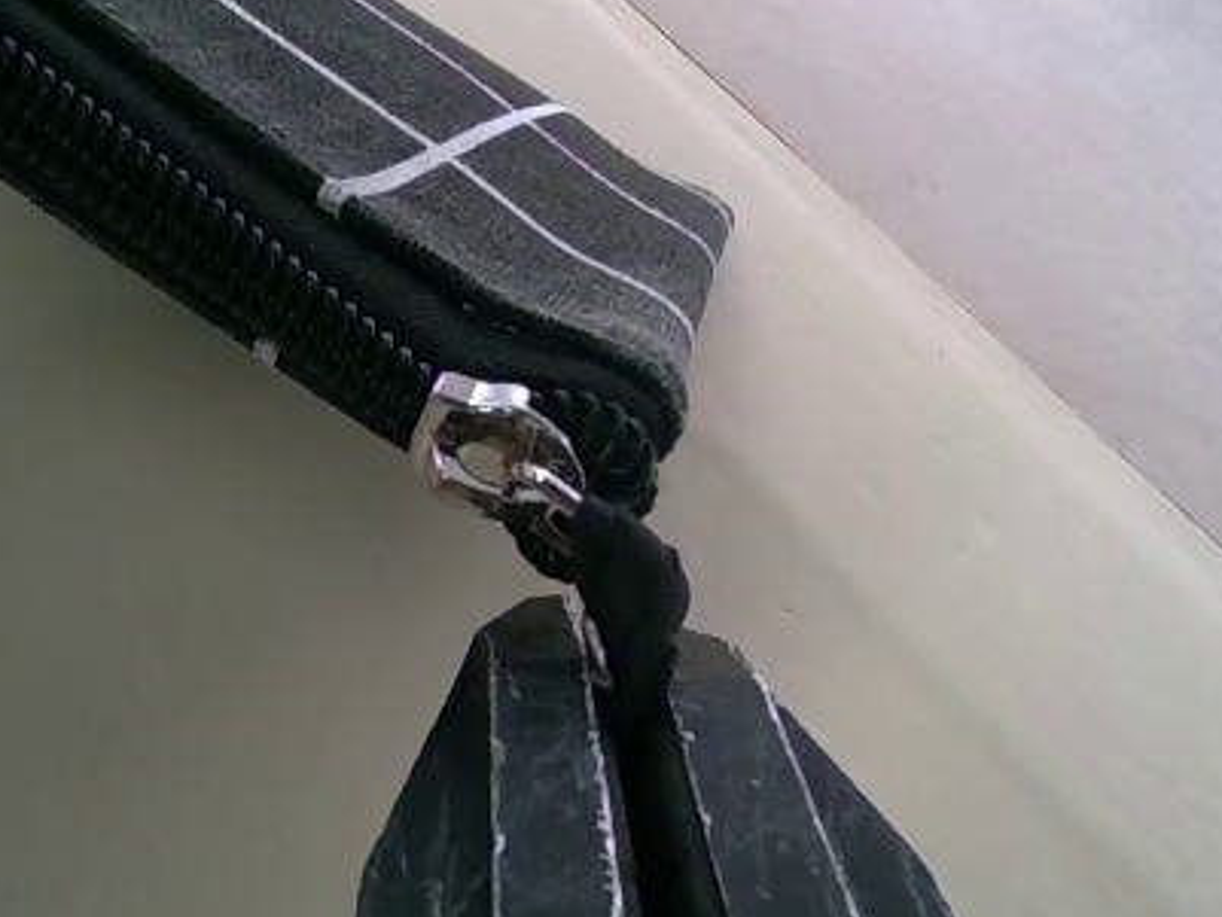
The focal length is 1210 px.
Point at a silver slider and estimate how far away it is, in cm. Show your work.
Pixel: (486, 443)
Endpoints: (419, 421), (583, 476)
Size in pixels = sqrt((583 - 419)^2 + (476 - 421)^2) = 173 px
Physical size: about 1.3 cm
Distance = focal length * physical size / size in pixels = 1210 * 1.3 / 173 = 9.1 cm
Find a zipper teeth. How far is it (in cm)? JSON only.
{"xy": [56, 144], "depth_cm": 8.7}
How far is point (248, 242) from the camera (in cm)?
8.8
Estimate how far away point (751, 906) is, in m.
0.061
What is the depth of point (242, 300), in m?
0.088
